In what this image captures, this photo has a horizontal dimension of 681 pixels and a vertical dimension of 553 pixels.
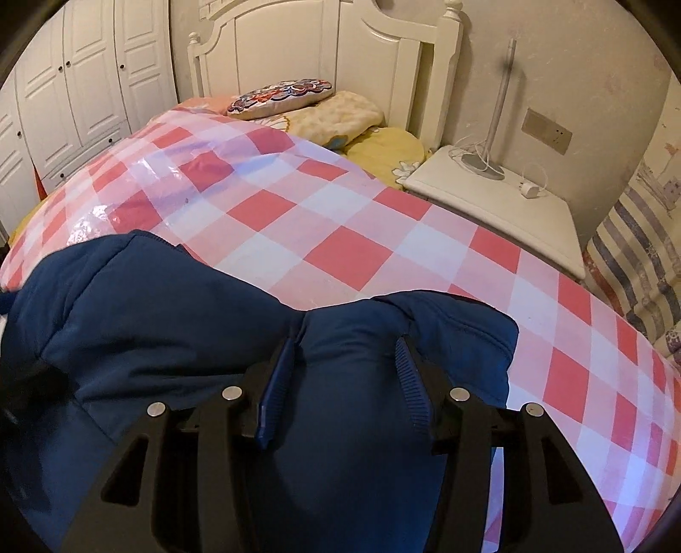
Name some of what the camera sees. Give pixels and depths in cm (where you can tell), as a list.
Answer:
- white headboard (323, 46)
- checked cover (362, 238): 24.2 cm
- white nightstand (502, 212): 54.9 cm

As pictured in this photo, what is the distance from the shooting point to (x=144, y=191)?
239 mm

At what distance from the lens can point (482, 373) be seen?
0.399ft

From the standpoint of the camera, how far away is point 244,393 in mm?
77

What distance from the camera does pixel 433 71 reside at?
0.605m

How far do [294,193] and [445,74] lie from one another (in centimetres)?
73.7

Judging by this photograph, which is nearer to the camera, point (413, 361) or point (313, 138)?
point (413, 361)

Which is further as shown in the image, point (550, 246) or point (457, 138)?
point (457, 138)

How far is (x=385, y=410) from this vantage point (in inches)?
4.01

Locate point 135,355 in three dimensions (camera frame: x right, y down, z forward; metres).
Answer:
(-0.112, 0.040, 0.105)

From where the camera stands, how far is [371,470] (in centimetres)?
8.4

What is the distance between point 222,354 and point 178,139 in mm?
351

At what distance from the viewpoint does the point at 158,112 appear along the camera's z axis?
1.311 meters

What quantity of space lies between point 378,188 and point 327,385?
0.815 ft

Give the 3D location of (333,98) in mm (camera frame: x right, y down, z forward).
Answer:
(-32, -627, 740)

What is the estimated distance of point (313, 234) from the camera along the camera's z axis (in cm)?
24.3

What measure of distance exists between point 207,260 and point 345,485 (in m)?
0.210

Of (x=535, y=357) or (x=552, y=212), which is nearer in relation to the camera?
(x=535, y=357)
